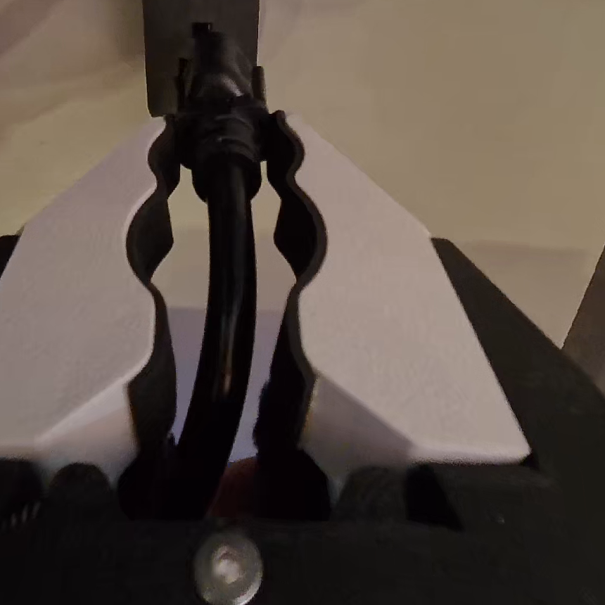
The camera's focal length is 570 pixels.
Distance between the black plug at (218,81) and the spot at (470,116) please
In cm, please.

Roughly 14.6 cm.

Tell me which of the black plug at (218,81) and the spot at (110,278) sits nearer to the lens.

The spot at (110,278).

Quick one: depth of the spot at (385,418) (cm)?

Roughly 7.3 cm.

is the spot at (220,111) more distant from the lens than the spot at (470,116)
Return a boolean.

False

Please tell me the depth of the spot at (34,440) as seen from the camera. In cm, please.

Roughly 6.5 cm.

